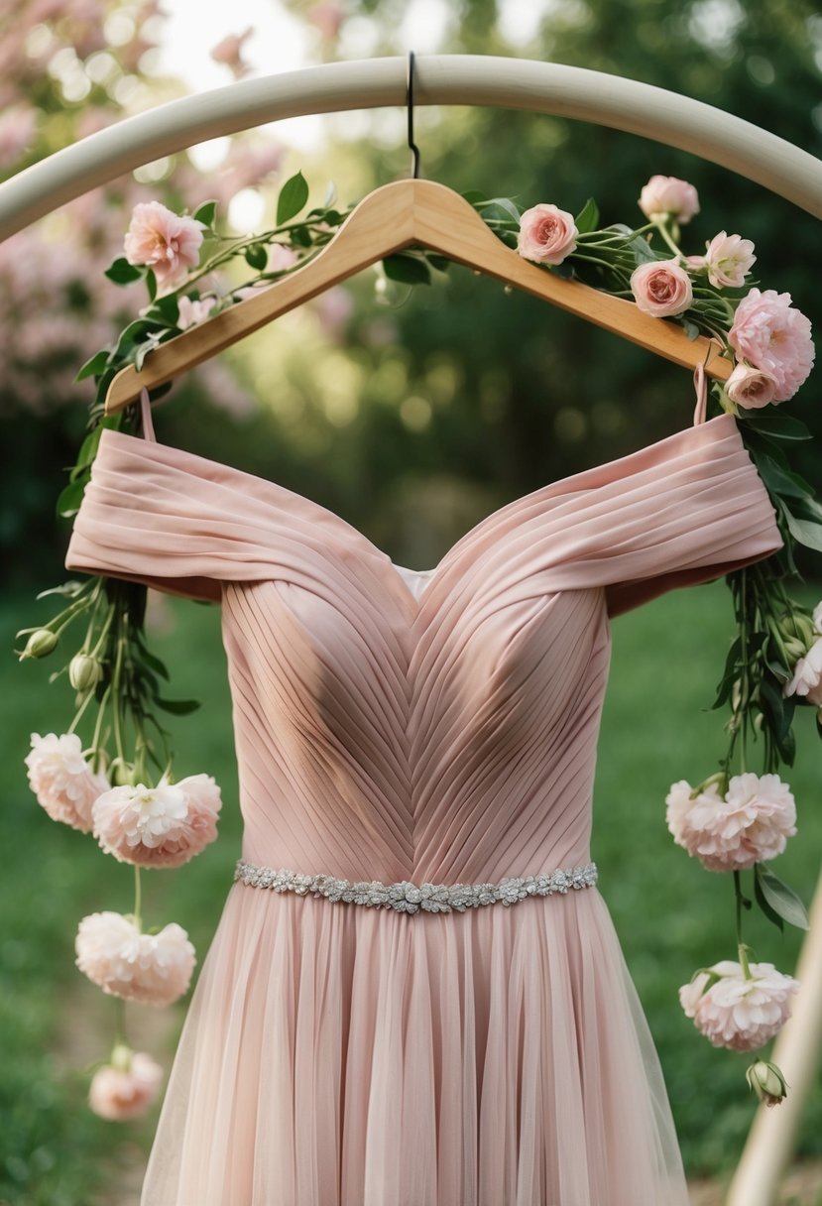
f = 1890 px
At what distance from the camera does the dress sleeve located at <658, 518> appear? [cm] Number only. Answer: 129.4
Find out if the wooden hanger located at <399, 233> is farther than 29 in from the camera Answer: yes
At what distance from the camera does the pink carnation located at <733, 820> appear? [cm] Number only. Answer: 135.8
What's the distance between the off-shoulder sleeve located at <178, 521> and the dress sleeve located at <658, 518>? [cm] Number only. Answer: 33.3
